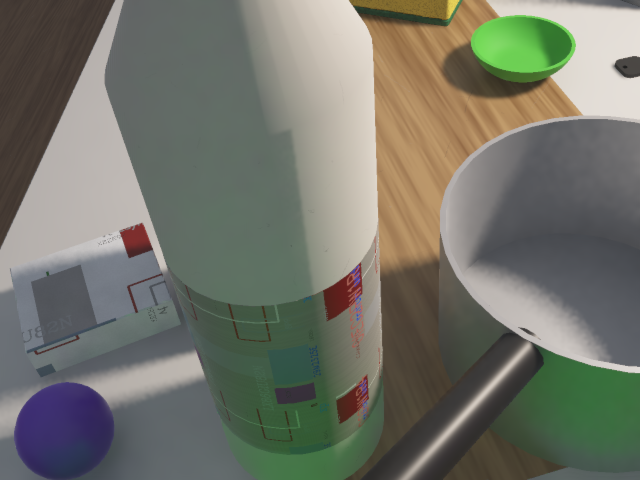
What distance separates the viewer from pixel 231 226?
0.24m

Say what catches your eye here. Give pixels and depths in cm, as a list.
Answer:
- ball [64, 431]: 37.3 cm

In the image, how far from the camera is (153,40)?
21.5 centimetres

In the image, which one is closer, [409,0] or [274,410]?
[274,410]

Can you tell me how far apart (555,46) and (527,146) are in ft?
0.73

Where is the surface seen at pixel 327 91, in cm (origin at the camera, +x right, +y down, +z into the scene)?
(0.2, -4.4, 22.3)

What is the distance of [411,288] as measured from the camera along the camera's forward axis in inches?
18.62

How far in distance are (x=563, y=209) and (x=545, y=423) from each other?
0.16 metres

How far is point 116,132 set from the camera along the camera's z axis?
23.79 inches

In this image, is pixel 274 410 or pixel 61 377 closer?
pixel 274 410

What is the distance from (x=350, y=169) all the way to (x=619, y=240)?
29.2 cm

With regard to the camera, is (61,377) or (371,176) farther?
(61,377)

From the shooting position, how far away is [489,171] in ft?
1.41

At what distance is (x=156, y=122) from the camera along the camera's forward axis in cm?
22.3

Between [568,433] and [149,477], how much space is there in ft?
0.71

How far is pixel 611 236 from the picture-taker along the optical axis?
1.575 ft

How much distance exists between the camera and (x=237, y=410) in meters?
0.34

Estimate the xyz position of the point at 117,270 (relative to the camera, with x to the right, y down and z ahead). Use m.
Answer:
(-0.125, 0.019, 0.468)
